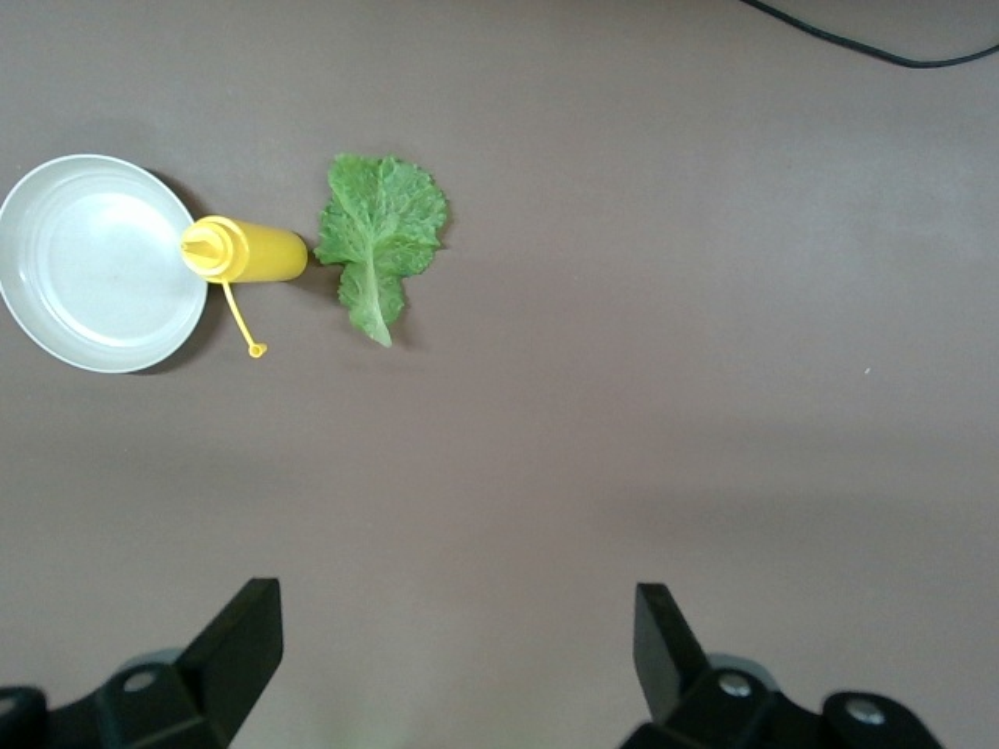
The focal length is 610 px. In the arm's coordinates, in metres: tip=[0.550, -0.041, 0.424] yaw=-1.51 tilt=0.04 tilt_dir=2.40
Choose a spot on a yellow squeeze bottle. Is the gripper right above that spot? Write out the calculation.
Yellow squeeze bottle: at (227, 250)
Going straight down, the gripper lands at: (502, 374)
Gap right in the picture ~ -0.190 m
Gap up in the picture ~ 0.112 m
Picture right, in the arm's axes = (cos(yaw), sin(yaw)) = (cos(-1.51), sin(-1.51)) = (0.061, -0.998)
Picture up, in the arm's axes = (-sin(yaw), cos(yaw)) = (0.998, 0.061)
Move = gap right * picture right + gap up * picture up = -0.190 * (0.061, -0.998) + 0.112 * (0.998, 0.061) = (0.100, 0.196) m
Goal = tip + move = (0.550, -0.041) + (0.100, 0.196) = (0.650, 0.155) m
Distance to move = sqrt(0.100**2 + 0.196**2) = 0.220 m
Lined up (within 0.02 m)? 0.220 >= 0.02, so no
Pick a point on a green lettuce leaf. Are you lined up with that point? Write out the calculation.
Green lettuce leaf: at (383, 217)
Going straight down, the gripper lands at: (502, 374)
Gap right in the picture ~ -0.106 m
Gap up in the picture ~ 0.147 m
Picture right, in the arm's axes = (cos(yaw), sin(yaw)) = (cos(-1.51), sin(-1.51)) = (0.061, -0.998)
Picture up, in the arm's axes = (-sin(yaw), cos(yaw)) = (0.998, 0.061)
Move = gap right * picture right + gap up * picture up = -0.106 * (0.061, -0.998) + 0.147 * (0.998, 0.061) = (0.140, 0.115) m
Goal = tip + move = (0.550, -0.041) + (0.140, 0.115) = (0.690, 0.074) m
Distance to move = sqrt(0.140**2 + 0.115**2) = 0.181 m
Lined up (within 0.02 m)? 0.181 >= 0.02, so no
